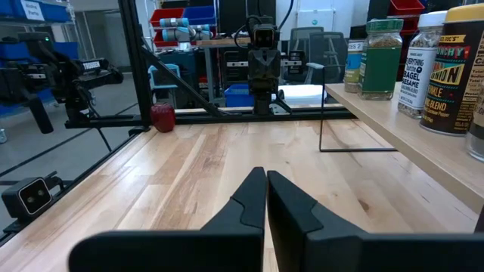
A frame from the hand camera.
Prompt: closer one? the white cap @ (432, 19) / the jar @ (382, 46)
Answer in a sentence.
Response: Of the white cap @ (432, 19) and the jar @ (382, 46), the lower depth value goes to the white cap.

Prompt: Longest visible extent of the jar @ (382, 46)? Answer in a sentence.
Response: Measured end to end, the jar @ (382, 46) is approximately 10.6 cm.

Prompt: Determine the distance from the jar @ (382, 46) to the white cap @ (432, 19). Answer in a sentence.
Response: The segment joining the jar @ (382, 46) and the white cap @ (432, 19) has a length of 8.6 cm.

